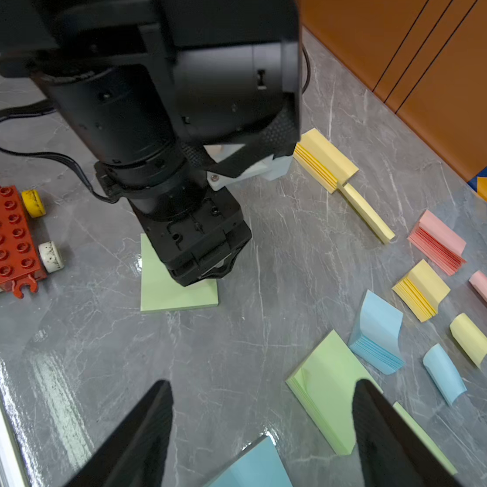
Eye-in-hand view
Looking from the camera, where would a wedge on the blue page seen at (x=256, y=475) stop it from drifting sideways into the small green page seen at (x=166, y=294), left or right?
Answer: Left
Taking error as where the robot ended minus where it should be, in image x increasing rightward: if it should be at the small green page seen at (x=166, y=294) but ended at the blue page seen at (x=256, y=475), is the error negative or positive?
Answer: Positive
